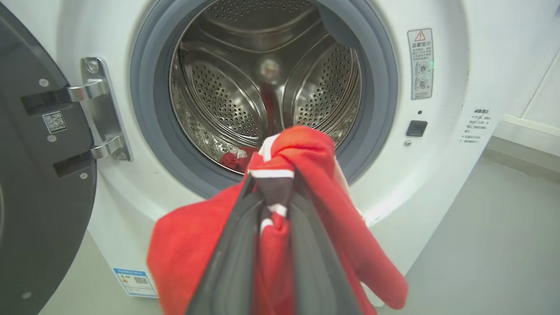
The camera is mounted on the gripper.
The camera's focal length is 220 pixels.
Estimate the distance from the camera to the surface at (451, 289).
0.575 metres
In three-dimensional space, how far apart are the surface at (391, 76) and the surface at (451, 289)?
0.665 metres
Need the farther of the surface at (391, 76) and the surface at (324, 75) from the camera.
the surface at (324, 75)
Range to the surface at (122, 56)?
0.240 metres
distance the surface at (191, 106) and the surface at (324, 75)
0.429 metres
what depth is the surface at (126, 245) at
0.385 metres
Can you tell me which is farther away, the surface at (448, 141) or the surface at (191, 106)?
the surface at (191, 106)
